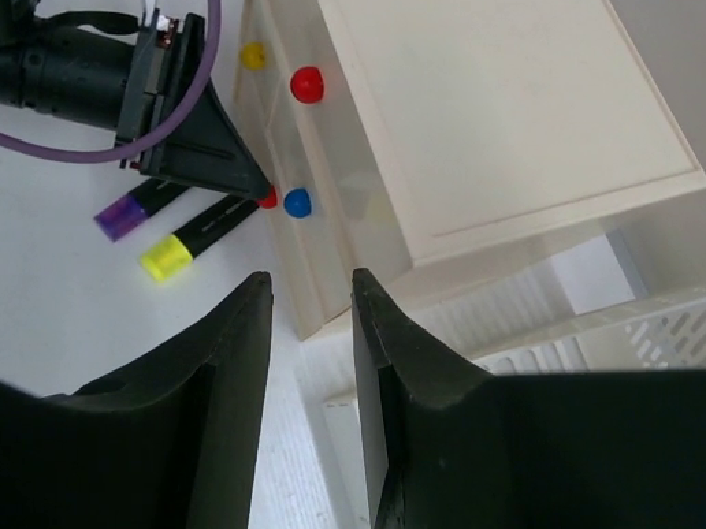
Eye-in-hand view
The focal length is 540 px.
[request] With a gradient filter shading the lower part of the frame, which of the large red knob near (308, 86) or the blue knob near (296, 202) receives heavier shading? Return JSON.
[reply] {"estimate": "the blue knob"}
[request] If a printer prints this photo starting from its bottom edge, which of the blue knob near (296, 202) or the large red knob near (308, 86) gets printed first? Return JSON.
[reply] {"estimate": "the blue knob"}
